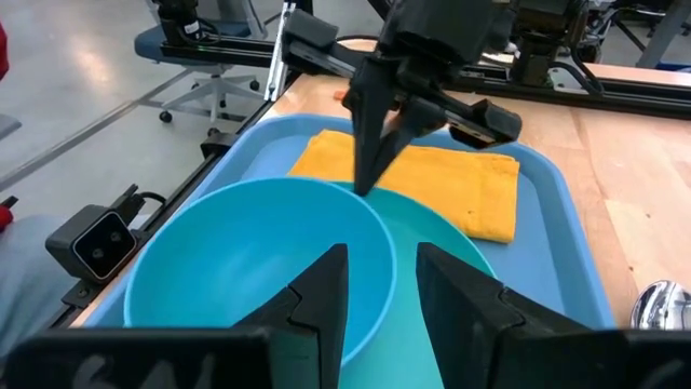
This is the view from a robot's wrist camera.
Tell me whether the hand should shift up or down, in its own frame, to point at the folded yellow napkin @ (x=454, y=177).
Down
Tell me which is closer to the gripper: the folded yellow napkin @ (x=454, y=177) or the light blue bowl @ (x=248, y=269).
The light blue bowl
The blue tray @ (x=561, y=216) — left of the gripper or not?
No
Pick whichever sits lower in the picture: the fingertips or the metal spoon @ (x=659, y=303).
The metal spoon @ (x=659, y=303)
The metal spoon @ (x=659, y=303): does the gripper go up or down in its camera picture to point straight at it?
Down
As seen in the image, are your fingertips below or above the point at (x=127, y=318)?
Above
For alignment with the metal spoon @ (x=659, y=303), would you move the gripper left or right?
Right
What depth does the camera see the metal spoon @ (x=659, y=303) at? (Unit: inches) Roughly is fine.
10 inches
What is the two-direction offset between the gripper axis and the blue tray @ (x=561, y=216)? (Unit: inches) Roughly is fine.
7 inches right / 3 inches down
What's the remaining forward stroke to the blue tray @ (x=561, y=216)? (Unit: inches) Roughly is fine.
8 inches
